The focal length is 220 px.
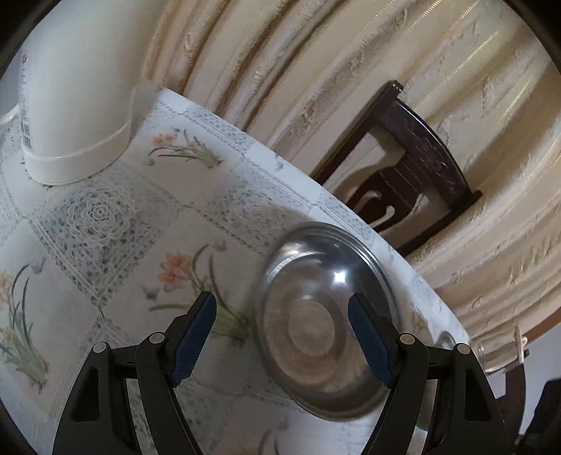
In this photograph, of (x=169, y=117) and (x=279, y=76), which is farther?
(x=279, y=76)

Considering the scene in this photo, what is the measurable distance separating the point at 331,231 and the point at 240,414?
14.6 cm

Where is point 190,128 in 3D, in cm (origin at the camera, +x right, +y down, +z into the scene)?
(-10.2, -12.1, 20.5)

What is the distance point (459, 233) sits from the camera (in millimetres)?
415

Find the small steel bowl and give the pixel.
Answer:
[322,329]

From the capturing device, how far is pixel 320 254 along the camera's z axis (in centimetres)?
16.6

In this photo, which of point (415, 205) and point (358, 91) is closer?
point (358, 91)

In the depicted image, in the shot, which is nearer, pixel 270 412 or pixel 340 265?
pixel 270 412

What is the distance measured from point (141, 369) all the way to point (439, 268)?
675 millimetres

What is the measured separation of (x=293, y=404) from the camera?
121 mm

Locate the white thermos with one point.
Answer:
(70, 105)

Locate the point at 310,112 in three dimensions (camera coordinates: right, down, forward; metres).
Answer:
(0.073, -0.310, 0.472)

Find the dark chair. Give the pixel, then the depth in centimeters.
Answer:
[413,175], 46.1 centimeters

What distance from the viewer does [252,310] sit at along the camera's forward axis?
147 millimetres

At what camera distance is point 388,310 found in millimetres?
170

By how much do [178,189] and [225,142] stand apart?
0.09 metres

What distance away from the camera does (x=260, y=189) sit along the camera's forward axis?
21.6 centimetres

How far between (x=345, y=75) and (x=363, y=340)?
0.53 metres

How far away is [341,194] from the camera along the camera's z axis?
2.002ft

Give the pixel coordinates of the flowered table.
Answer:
(105,217)

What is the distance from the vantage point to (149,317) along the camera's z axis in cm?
10.5
